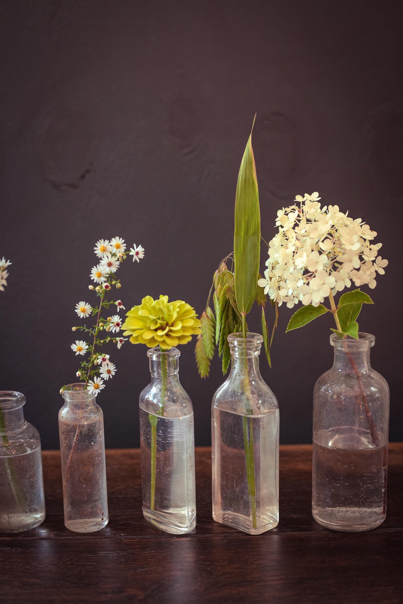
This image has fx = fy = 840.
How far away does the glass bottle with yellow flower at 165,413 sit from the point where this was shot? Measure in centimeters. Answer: Approximately 65.6 cm.
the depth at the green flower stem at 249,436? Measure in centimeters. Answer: Close to 65.5 cm.
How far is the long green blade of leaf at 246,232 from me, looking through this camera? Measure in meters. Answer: Its depth is about 0.644 m.
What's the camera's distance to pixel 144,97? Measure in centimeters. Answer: About 83.4 cm from the camera.
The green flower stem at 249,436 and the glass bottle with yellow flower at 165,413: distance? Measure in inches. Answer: Around 2.7 in, point to point.
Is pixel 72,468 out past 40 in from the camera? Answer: No
